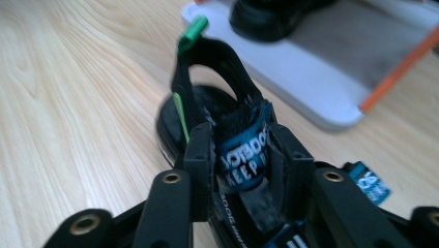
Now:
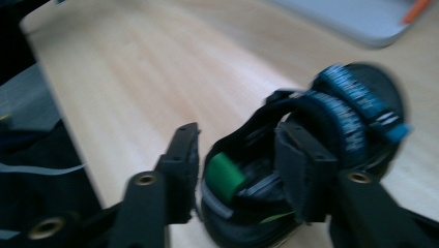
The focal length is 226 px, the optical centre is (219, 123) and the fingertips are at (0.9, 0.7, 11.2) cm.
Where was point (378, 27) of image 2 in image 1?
[334, 108]
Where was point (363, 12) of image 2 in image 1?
[319, 87]
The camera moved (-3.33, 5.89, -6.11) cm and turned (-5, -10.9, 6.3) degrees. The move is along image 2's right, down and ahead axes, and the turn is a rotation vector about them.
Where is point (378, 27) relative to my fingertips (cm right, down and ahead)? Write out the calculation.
Match in image 1: (334, 108)
Lens distortion: small
Without the rotation = (334, 108) rotated by (5, 10.9, -6.3) degrees = (393, 68)
Disparity in y = 68 - 27 = 41 px
Pixels from centre = 68 - 123 = -55 px
Depth = (focal length · move down - pixels from centre · move ahead) / disparity = (226 · 5.89 - (-55) · (-6.11)) / 41 = (1331.14 - 336.05) / 41 = 995.09 / 41 = 24.3 cm
Right of the camera ≈ 17.4 cm
Down from the camera ≈ -10.5 cm
Offset = (right, down, depth) - fingertips = (17.4, -10.5, 24.3) - (0.9, 0.7, 11.2) = (16.5, -11.2, 13.1) cm
Between the fingers? no
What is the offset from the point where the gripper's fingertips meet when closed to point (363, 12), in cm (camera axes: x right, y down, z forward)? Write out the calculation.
Match in image 1: (319, 87)
Lens distortion: small
Without the rotation = (319, 87) rotated by (5, 10.9, -6.3) degrees = (372, 46)
Disparity in y = 46 - 12 = 34 px
Pixels from centre = 46 - 123 = -77 px
Depth = (focal length · move down - pixels from centre · move ahead) / disparity = (226 · 5.89 - (-77) · (-6.11)) / 34 = (1331.14 - 470.47) / 34 = 860.67 / 34 = 25.3 cm
Right of the camera ≈ 16.4 cm
Down from the camera ≈ -12.6 cm
Offset = (right, down, depth) - fingertips = (16.4, -12.6, 25.3) - (0.9, 0.7, 11.2) = (15.5, -13.3, 14.1) cm
Between the fingers? no
